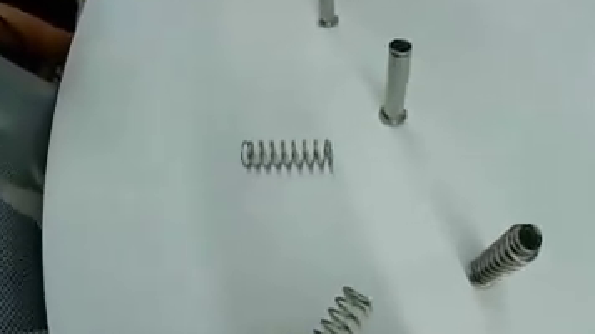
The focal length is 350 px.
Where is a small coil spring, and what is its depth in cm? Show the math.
Position in the image: (256, 154)
Edge pixels: (241, 154), (331, 154)
Apparent span = 331 - 241 = 90 px
Real span ≈ 5.4 cm
Distance from the camera = focal length * real span / apparent span = 350 * 5.4 / 90 = 21.0 cm
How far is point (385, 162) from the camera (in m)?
0.199
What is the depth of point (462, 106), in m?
0.216
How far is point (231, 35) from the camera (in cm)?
25.9
